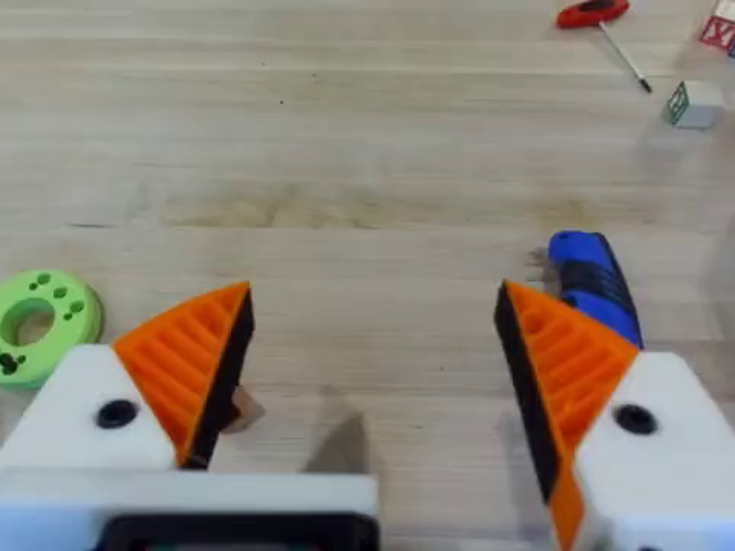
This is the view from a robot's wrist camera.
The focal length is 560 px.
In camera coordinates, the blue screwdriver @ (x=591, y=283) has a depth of 394 millimetres.
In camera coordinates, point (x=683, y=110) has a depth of 494 millimetres.
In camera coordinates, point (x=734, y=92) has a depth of 531 millimetres.
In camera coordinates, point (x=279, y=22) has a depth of 580 millimetres.
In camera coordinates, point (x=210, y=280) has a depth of 436 millimetres.
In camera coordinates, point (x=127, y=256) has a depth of 446 millimetres.
